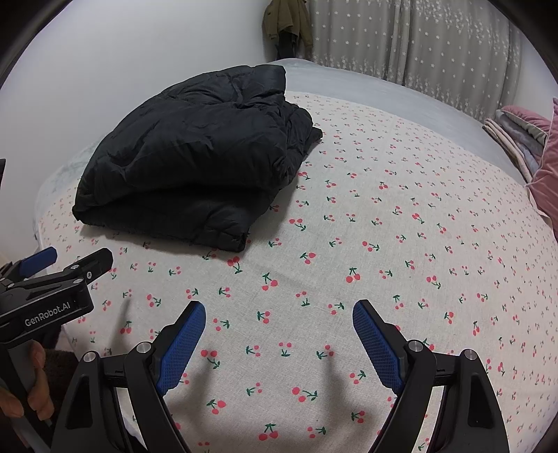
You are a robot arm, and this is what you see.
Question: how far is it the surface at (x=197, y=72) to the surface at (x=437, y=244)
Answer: That's roughly 1769mm.

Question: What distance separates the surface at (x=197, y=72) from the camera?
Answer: Somewhere near 1138mm.

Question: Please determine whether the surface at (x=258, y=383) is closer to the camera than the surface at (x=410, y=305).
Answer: yes

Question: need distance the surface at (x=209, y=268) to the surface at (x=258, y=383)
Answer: Looks like 131mm.

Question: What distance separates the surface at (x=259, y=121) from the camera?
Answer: About 187mm from the camera.

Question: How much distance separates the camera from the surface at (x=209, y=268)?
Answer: The depth is 228mm.

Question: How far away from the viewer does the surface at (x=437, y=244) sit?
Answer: Close to 245mm.

